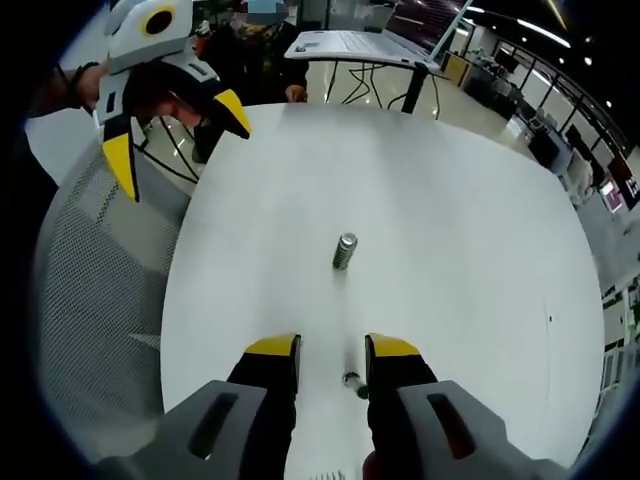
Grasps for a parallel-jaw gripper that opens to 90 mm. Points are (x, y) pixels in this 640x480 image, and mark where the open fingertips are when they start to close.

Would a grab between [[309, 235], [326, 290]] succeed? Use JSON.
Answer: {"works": false, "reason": "misses"}

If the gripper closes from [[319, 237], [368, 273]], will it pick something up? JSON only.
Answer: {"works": true}

